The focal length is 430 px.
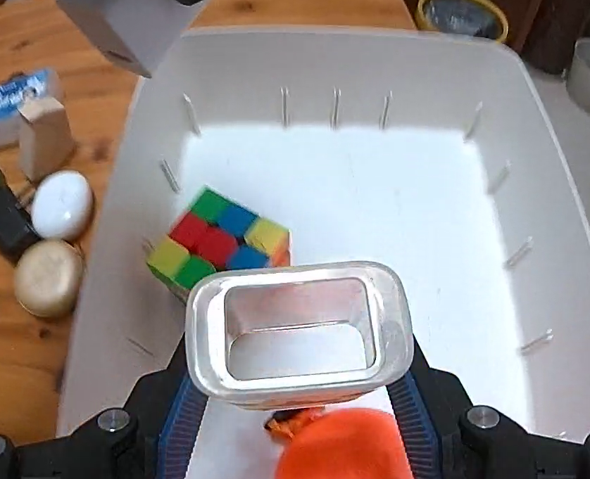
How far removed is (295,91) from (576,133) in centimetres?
131.4

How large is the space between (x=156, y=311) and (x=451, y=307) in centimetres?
17.8

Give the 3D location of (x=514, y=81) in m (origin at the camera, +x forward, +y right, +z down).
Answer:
(0.247, 0.145, -0.103)

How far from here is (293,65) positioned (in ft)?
0.90

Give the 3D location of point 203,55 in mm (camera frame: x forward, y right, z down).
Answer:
(264, -61, -121)

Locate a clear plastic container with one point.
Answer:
(300, 334)

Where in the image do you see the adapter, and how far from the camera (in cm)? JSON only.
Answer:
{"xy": [123, 20], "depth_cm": 11.5}

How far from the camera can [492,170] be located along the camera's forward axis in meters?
0.29

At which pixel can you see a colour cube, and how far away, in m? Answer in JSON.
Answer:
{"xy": [219, 242], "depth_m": 0.215}

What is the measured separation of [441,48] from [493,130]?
0.07 meters

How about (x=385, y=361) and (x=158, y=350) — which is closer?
(x=385, y=361)

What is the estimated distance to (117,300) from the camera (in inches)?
7.85

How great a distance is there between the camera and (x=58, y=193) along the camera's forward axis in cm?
26.8

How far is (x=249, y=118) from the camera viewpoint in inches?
12.40

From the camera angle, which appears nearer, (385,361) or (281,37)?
(385,361)

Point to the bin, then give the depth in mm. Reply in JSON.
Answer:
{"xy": [434, 148], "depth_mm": 311}

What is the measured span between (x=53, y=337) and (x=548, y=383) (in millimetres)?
300

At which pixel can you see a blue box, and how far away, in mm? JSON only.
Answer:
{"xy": [10, 99], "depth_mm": 303}

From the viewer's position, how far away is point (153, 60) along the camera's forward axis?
13.4 cm

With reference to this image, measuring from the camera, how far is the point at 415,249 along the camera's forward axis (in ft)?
0.89

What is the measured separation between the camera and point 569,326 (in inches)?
7.49

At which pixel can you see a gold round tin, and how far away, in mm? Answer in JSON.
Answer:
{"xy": [48, 278], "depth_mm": 244}

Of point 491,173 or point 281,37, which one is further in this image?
point 491,173
